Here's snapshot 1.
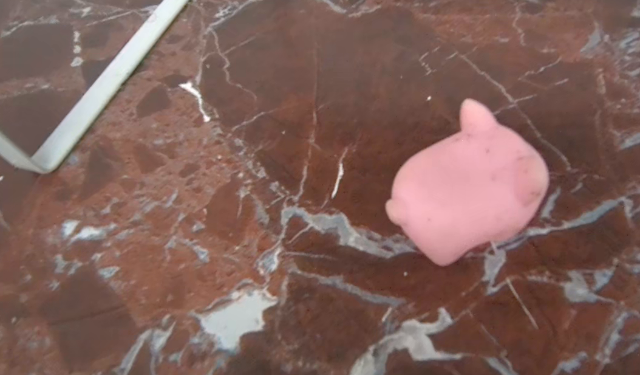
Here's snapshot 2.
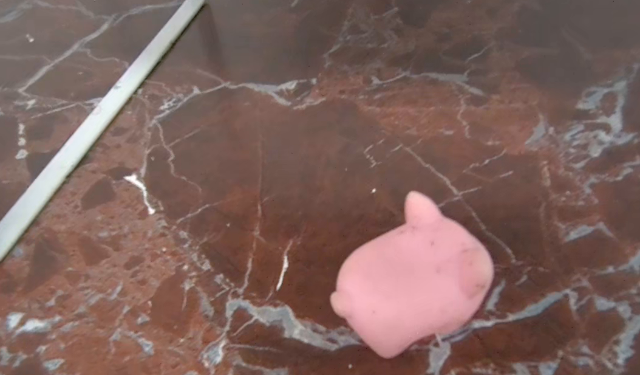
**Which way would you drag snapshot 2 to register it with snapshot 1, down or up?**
up

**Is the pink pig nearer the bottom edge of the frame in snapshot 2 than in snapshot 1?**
yes

